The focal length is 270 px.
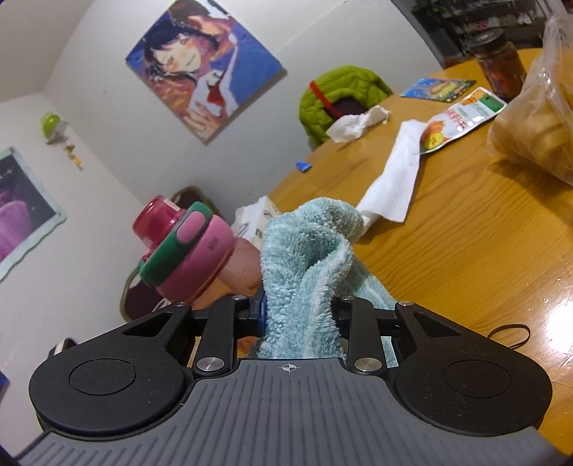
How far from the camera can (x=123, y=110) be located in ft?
4.71

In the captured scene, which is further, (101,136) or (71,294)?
(101,136)

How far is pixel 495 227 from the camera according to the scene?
172mm

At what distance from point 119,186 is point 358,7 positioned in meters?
2.00

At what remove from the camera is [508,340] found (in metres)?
0.11

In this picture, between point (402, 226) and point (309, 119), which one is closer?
point (402, 226)

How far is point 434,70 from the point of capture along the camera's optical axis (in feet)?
4.30

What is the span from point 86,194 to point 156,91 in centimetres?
81.0

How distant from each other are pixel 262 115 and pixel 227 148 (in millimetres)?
304

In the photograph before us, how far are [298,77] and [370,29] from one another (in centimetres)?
55.3

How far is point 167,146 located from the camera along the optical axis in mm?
1573

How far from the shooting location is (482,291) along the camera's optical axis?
149 mm

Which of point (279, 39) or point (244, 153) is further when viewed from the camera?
point (244, 153)

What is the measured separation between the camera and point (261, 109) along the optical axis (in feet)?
4.84

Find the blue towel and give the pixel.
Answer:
[304, 265]

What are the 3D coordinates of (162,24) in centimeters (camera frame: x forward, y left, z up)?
(117.2, 82.9, 128.9)

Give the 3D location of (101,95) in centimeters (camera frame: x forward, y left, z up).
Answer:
(136.1, 136.3, 94.4)

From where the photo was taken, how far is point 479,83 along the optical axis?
0.32m
